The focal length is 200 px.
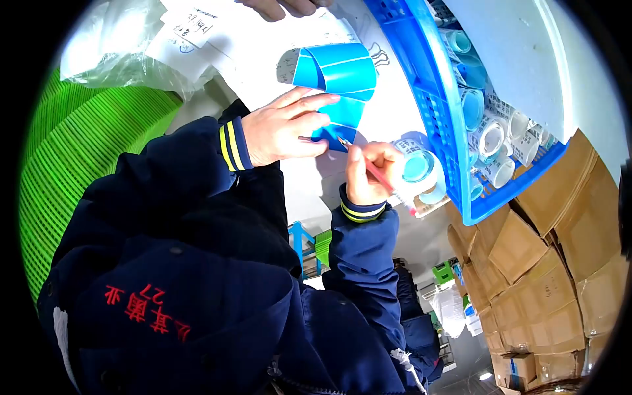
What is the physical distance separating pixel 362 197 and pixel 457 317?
11.102 ft

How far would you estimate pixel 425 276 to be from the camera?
2488 mm

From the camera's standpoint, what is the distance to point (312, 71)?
0.560ft

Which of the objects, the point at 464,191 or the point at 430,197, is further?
the point at 430,197

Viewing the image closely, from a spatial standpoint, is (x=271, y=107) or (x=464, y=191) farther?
(x=464, y=191)

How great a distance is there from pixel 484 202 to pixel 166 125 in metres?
1.233

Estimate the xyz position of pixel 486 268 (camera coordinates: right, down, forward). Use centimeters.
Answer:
(104.7, 38.3, 99.4)

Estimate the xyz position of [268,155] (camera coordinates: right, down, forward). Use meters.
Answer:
(-0.068, -0.064, 0.221)

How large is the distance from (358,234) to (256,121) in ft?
0.656

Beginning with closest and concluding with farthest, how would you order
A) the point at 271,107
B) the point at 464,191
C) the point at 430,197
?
the point at 271,107 → the point at 464,191 → the point at 430,197

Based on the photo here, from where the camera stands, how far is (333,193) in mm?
340

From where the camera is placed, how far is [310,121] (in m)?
0.208

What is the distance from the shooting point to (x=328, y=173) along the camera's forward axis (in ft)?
1.031

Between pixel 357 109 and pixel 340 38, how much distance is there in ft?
0.337

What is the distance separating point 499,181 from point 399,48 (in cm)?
29.5

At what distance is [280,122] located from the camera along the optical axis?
0.208 metres

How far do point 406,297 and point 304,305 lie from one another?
1.695 m

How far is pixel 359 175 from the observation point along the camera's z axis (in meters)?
0.233

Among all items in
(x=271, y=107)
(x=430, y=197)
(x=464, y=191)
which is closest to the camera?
(x=271, y=107)

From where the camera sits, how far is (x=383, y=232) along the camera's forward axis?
0.939 ft

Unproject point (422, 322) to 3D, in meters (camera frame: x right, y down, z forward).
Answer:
(0.807, 0.948, 1.396)

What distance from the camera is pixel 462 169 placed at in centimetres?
21.2
